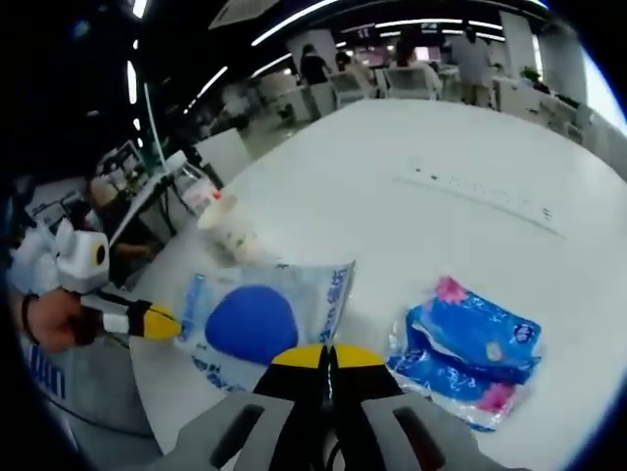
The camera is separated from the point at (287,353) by 9 cm.
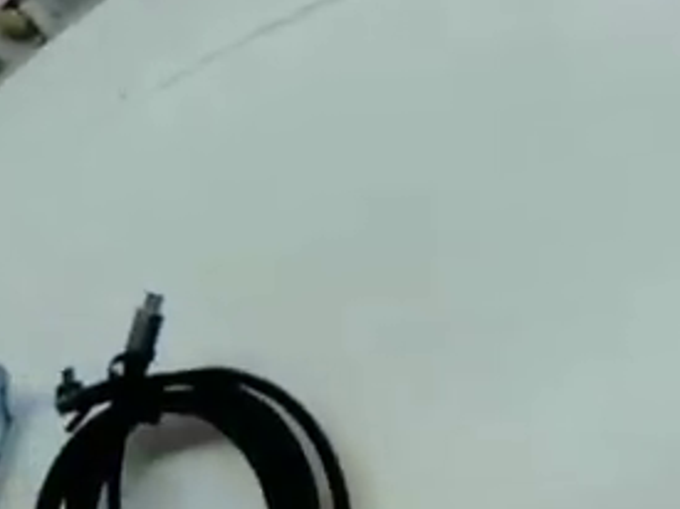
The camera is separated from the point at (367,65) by 27 cm.
